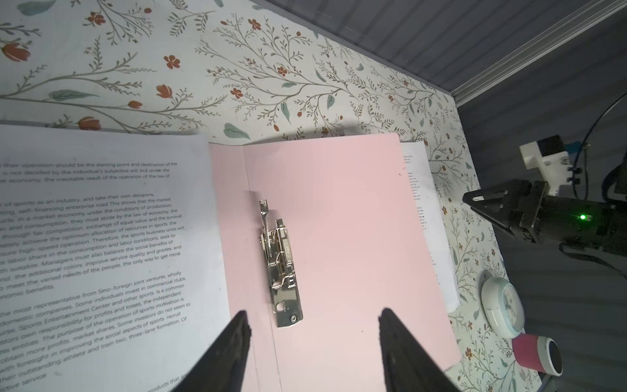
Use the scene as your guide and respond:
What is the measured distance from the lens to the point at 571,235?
0.912 ft

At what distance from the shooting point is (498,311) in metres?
0.424

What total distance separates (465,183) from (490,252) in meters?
0.165

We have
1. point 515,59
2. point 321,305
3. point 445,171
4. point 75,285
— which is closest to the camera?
point 75,285

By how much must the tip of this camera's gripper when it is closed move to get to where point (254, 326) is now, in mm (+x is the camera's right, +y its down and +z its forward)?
(-60, 74, 131)

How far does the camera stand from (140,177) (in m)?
0.207

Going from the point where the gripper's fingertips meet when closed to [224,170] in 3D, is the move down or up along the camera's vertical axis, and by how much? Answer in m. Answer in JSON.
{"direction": "up", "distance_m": 0.078}

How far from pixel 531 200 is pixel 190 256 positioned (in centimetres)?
42.9

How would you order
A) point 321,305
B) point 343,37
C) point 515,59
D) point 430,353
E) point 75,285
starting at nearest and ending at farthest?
point 75,285 < point 321,305 < point 430,353 < point 343,37 < point 515,59

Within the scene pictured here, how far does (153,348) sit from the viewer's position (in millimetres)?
182

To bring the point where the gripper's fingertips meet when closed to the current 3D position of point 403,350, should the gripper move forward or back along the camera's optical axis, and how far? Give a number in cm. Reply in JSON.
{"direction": "back", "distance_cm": 2.4}

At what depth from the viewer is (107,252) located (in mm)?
184

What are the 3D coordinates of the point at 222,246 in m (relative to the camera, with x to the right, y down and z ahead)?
(-0.095, 0.049, 0.230)

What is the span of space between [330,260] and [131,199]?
0.219m

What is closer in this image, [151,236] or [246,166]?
[151,236]

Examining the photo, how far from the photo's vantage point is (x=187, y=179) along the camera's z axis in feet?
0.724

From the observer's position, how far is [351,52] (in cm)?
44.8

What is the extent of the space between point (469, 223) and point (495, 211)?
0.657ft

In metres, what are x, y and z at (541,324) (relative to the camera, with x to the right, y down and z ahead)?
(0.563, 0.296, 0.539)

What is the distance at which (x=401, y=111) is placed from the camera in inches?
19.19

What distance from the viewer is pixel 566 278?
0.508 m

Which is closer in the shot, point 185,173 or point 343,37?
point 185,173

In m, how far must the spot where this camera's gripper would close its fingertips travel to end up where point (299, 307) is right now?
0.170

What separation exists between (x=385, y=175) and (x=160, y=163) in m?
0.284

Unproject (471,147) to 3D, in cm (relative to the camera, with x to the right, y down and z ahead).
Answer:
(49.2, -14.2, 68.3)

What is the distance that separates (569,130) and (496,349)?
0.499m

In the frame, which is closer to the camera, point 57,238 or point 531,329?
point 57,238
